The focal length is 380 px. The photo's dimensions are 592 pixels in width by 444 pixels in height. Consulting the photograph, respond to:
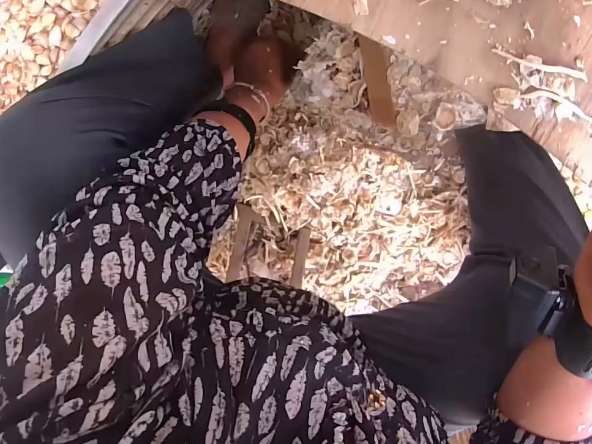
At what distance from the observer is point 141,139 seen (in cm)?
28.3

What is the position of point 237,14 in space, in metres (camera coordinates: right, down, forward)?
(-0.081, -0.317, 0.506)

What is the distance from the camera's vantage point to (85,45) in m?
0.269

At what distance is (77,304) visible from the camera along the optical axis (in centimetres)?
13.3

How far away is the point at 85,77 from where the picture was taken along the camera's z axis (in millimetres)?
283

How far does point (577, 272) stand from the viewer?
6.88 inches

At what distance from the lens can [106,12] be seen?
26.1 centimetres

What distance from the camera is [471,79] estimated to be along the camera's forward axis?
0.194 meters

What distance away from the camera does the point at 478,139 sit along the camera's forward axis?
1.369 feet

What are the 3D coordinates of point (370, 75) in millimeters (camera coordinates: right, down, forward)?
(78, -147, 356)

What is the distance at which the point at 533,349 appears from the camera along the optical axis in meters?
0.211

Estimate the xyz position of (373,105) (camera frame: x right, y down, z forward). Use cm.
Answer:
(8.1, -12.0, 37.1)
